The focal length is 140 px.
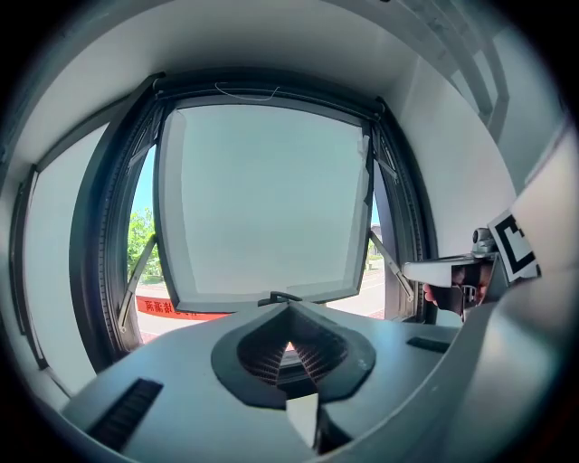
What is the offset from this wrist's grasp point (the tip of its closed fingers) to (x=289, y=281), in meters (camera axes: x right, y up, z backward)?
(-0.012, -0.146, -0.413)

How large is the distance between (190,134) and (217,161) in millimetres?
153

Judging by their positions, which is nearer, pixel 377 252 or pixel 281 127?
pixel 281 127

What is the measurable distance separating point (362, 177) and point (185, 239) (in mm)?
714

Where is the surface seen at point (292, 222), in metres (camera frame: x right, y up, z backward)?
(0.009, 0.030, -0.487)

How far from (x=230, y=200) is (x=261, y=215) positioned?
0.379 ft

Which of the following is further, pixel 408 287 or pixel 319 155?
pixel 319 155

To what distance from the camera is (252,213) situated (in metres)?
0.45

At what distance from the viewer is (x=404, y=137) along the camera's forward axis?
0.35 m

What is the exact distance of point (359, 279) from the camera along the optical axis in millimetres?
568

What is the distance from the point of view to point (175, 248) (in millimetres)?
403

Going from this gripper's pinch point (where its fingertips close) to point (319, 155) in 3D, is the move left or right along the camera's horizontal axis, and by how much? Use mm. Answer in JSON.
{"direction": "right", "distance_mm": 104}

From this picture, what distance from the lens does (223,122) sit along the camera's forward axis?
1.223 ft

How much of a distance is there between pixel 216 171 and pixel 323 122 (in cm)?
44.6

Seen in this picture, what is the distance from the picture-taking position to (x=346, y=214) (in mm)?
527

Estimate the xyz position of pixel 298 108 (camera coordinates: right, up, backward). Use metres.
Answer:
(0.030, 0.461, -0.411)

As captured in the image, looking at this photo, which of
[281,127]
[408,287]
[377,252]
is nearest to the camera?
[408,287]

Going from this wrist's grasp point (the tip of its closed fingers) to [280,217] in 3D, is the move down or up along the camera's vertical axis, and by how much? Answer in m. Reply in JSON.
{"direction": "up", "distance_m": 0.102}

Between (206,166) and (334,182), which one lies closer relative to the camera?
(206,166)

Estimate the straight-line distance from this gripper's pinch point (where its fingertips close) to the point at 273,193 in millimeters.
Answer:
396

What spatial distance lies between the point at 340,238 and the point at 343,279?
0.20 metres

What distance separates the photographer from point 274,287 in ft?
1.68

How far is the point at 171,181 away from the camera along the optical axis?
0.36m

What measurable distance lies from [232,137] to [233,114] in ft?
0.32

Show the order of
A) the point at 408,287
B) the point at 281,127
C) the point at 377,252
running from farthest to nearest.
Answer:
the point at 377,252
the point at 281,127
the point at 408,287

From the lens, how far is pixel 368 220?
1.703ft

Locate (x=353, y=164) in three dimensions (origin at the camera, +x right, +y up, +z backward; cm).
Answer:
(26.0, 27.7, -50.0)
